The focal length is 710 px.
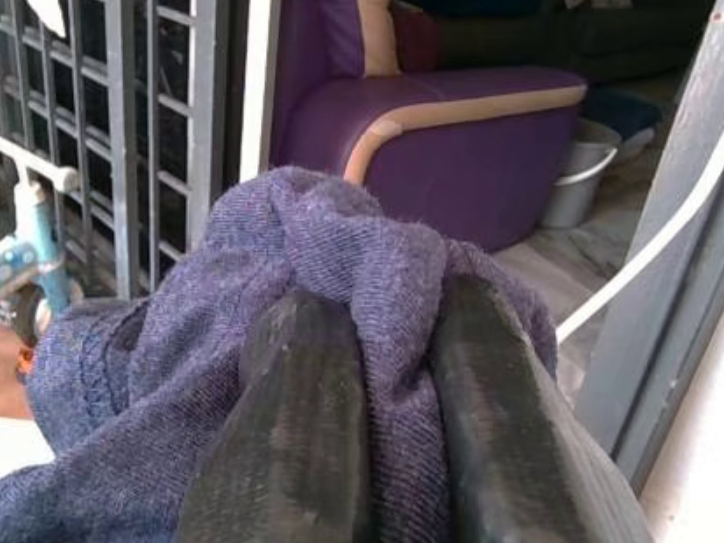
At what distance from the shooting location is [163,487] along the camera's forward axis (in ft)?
0.278

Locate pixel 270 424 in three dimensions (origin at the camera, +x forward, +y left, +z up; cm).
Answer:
(6.0, 0.8, -1.3)

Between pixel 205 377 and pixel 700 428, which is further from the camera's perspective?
pixel 700 428

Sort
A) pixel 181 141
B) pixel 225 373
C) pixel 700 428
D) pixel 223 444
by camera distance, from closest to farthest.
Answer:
1. pixel 223 444
2. pixel 225 373
3. pixel 700 428
4. pixel 181 141

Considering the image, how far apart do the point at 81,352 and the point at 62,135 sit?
143.5 cm

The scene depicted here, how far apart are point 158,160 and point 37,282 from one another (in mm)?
355

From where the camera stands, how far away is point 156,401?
88 mm

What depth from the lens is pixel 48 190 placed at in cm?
132.6

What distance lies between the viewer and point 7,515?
0.092 meters

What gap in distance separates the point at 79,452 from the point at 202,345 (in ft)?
0.067

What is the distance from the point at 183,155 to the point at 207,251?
1131mm

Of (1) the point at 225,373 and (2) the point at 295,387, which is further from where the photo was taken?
(1) the point at 225,373

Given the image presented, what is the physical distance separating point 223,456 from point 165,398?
3.0 centimetres

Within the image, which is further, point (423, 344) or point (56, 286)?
point (56, 286)

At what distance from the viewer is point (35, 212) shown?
49.26 inches

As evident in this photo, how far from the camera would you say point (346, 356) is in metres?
0.068

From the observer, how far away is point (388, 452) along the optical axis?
64 mm

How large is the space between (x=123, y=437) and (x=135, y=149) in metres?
1.199

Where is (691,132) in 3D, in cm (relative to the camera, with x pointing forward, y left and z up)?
(57.5, -25.8, 11.0)

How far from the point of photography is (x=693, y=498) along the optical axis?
2.401 feet

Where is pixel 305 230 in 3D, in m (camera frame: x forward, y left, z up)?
(0.088, 0.007, 0.005)

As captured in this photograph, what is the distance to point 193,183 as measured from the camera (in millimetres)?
1122

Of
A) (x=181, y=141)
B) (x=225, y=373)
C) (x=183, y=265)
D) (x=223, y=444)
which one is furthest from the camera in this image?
(x=181, y=141)
